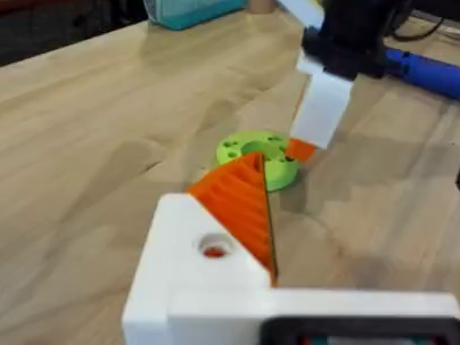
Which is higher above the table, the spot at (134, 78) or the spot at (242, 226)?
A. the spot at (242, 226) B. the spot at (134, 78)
A
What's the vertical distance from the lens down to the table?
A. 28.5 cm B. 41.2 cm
A
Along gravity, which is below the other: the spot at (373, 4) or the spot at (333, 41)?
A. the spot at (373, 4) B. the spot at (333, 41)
B
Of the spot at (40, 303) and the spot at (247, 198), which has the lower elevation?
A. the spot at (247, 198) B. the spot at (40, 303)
B
